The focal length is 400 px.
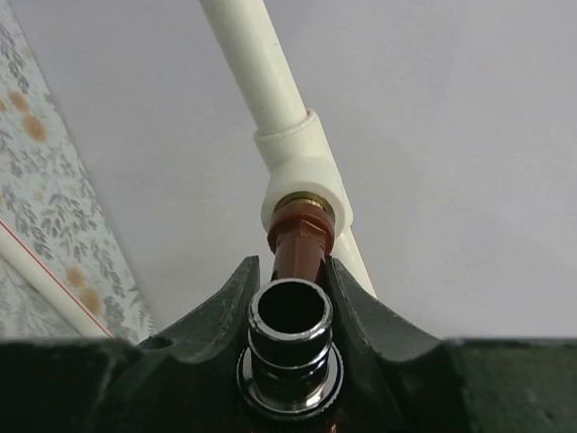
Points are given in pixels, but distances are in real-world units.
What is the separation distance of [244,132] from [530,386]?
1.958 ft

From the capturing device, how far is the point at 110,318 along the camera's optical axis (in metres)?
0.582

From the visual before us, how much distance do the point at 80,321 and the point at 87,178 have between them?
0.236 meters

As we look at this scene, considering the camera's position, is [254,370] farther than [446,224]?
No

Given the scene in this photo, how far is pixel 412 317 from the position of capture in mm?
630

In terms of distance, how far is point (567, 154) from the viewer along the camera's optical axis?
1.804ft

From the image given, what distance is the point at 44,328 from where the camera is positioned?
473 mm

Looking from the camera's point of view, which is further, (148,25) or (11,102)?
(148,25)

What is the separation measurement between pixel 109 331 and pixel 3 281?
16.9 centimetres

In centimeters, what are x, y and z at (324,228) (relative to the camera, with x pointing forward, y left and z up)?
(15.7, -1.4, -0.5)

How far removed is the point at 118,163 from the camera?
0.640 m

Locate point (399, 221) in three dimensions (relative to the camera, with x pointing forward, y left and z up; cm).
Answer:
(60.0, -17.1, -0.8)

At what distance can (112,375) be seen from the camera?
3.4cm

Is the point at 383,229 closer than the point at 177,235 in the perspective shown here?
Yes

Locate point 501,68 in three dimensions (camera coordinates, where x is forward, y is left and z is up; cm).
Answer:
(53.7, -29.6, 20.5)

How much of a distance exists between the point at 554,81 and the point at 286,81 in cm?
52.9

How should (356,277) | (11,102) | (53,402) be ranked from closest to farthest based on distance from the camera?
(53,402) → (356,277) → (11,102)

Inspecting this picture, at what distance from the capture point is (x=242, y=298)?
0.338 ft

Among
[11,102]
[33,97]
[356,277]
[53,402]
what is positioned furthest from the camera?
[33,97]

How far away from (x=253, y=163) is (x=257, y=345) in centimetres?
53.7

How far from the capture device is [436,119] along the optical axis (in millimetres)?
563

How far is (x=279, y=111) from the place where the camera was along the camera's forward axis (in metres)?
0.176
